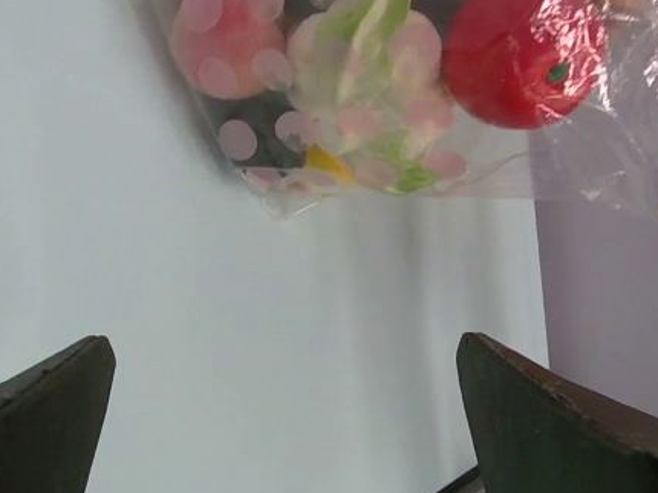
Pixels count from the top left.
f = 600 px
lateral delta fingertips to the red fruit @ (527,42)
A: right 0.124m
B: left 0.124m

A

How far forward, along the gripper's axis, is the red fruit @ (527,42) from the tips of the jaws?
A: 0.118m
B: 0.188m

B

